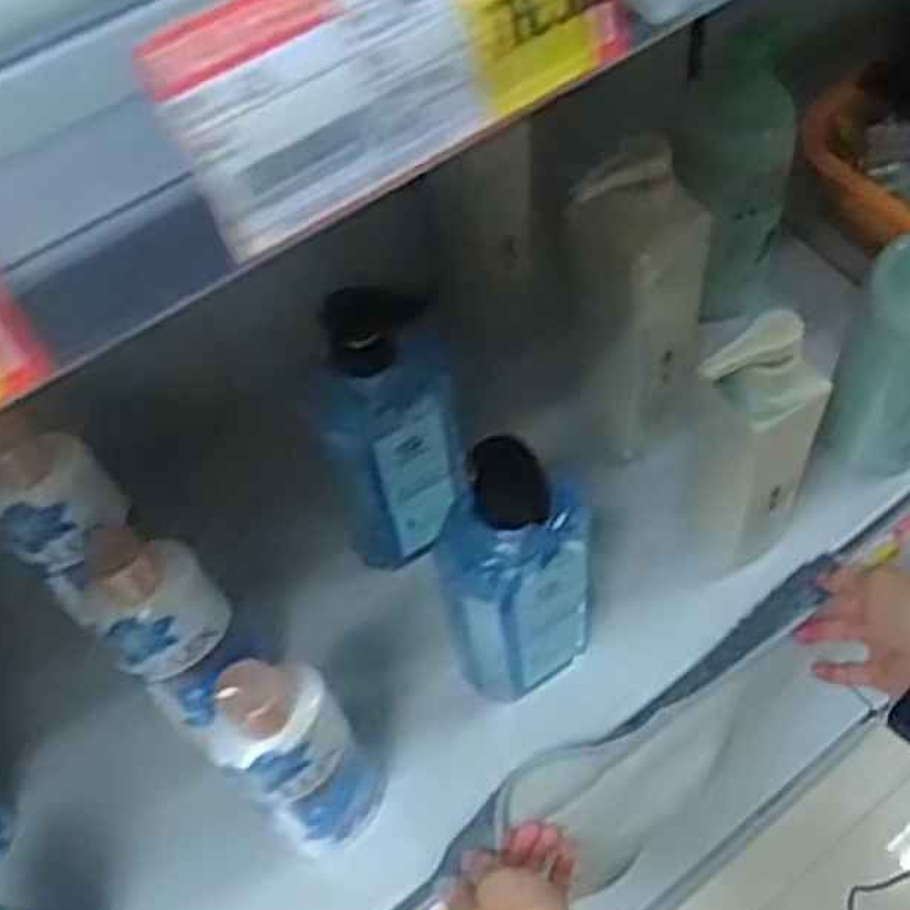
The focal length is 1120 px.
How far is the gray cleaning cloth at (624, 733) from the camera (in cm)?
78.0
